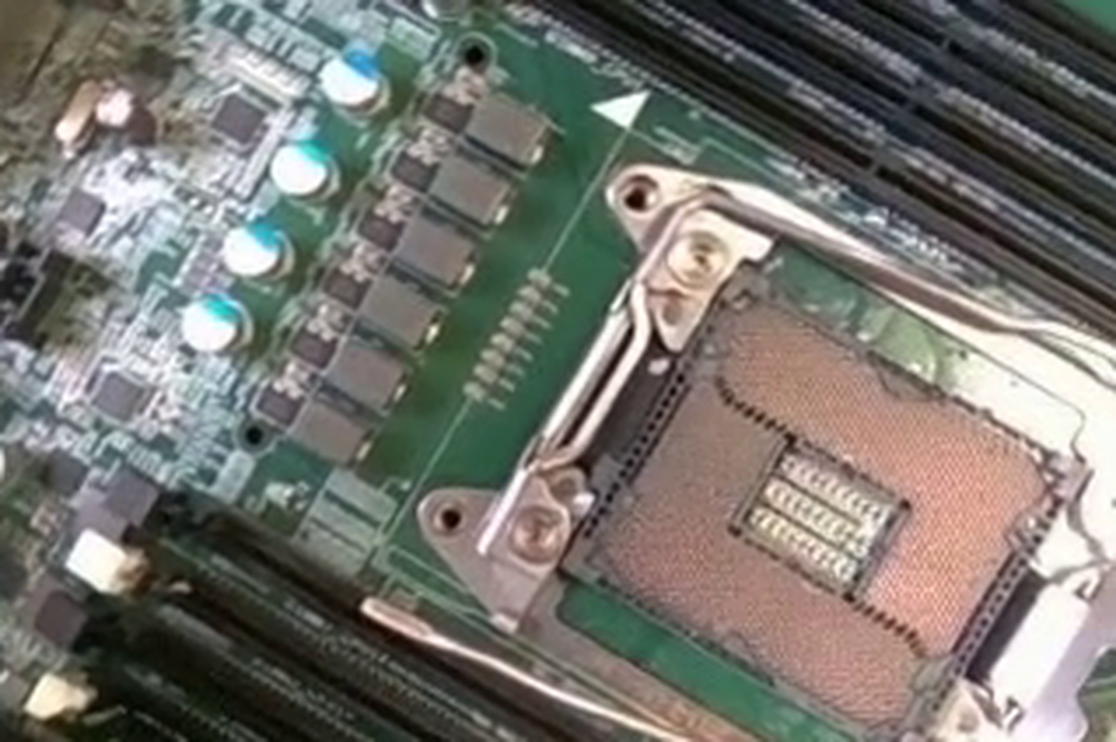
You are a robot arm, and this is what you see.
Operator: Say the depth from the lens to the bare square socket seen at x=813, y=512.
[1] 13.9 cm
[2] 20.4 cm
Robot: [2]
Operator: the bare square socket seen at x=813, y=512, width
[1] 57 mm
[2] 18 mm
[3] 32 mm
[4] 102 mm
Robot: [1]
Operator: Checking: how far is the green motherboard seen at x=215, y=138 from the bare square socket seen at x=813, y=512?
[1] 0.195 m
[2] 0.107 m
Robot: [2]
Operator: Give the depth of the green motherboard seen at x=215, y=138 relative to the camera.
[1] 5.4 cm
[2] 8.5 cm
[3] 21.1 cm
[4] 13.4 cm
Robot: [3]
